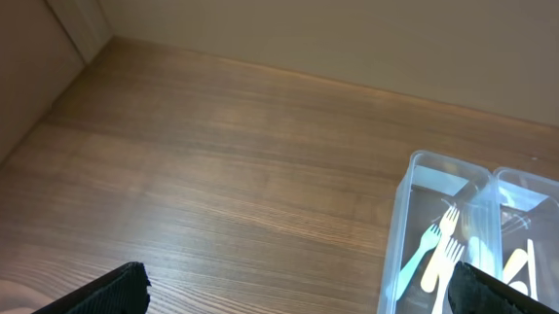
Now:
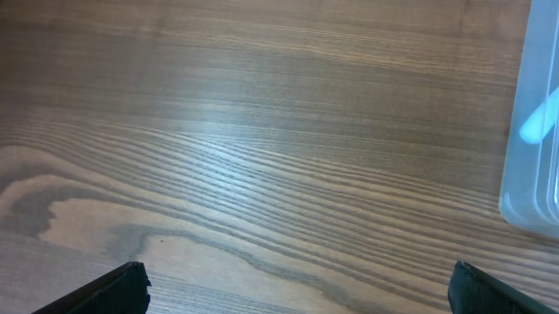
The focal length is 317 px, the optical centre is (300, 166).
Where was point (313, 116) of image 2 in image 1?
[252, 270]
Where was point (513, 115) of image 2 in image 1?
[383, 278]
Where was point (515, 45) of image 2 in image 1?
[385, 229]
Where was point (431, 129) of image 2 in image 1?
[332, 285]
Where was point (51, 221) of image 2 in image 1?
out of view
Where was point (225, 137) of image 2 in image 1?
[185, 283]
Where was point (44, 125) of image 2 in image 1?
[30, 262]
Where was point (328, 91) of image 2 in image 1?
[264, 252]
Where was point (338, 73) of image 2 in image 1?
[272, 239]
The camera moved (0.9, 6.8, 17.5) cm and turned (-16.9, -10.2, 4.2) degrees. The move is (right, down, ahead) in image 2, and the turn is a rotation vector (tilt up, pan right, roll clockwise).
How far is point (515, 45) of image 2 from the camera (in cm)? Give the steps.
In image 1: (385, 229)
Lens distortion: small
Corrected for the turn = (385, 229) rotated by (16.9, 10.2, -4.2) degrees = (449, 127)
Disparity in y = 127 − 45 = 82 px
Pixels from centre = 127 − 166 = -39 px
Depth = (focal length × move down − pixels from centre × move ahead) ÷ disparity = (317 × 6.8 − (-39) × 17.5) ÷ 82 = (2155.6 − (-682.5)) ÷ 82 = 2838.1 ÷ 82 = 34.6 cm
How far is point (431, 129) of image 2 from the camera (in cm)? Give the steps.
In image 1: (332, 285)
Lens distortion: small
Corrected for the turn = (332, 285) rotated by (16.9, 10.2, -4.2) degrees = (392, 184)
Disparity in y = 184 − 129 = 55 px
Pixels from centre = 184 − 166 = 18 px
Depth = (focal length × move down − pixels from centre × move ahead) ÷ disparity = (317 × 6.8 − 18 × 17.5) ÷ 55 = (2155.6 − 315) ÷ 55 = 1840.6 ÷ 55 = 33.5 cm
